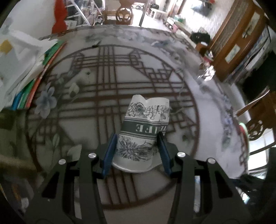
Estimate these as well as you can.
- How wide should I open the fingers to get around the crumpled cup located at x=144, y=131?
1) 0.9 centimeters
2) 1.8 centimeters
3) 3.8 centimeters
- 3
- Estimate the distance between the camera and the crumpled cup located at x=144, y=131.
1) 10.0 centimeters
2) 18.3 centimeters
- 1
